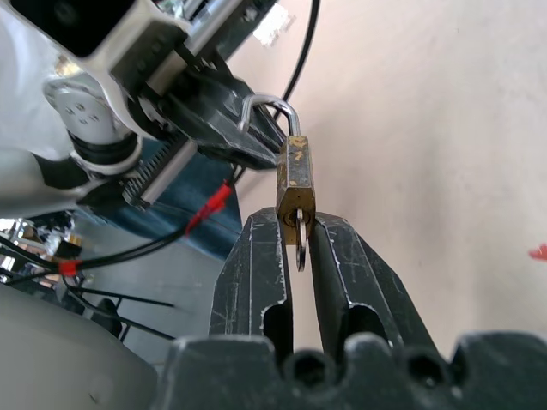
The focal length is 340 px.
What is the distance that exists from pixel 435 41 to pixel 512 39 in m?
0.06

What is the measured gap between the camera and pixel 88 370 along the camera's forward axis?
221mm

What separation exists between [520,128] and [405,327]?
0.558 ft

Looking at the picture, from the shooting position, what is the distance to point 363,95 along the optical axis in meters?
0.28

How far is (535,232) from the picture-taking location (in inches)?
6.02

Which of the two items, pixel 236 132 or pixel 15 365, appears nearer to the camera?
pixel 236 132

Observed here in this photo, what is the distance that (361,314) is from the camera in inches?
2.45

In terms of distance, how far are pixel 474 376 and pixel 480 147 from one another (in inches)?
6.93

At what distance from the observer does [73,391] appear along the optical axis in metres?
0.21

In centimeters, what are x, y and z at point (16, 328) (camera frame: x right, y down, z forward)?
(-15.9, 7.7, 20.5)

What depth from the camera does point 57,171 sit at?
297 mm

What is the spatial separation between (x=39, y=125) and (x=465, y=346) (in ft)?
1.77

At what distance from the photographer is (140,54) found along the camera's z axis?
5.57 inches

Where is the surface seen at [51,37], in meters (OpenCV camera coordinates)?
(-0.085, -0.064, 0.127)

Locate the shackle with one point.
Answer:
[272,110]

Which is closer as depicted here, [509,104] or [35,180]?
[509,104]

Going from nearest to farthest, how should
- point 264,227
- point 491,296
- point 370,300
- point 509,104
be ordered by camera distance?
point 370,300, point 264,227, point 491,296, point 509,104

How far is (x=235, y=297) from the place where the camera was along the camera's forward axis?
6.2 centimetres

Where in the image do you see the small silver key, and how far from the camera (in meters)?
(300, 246), 0.082 meters
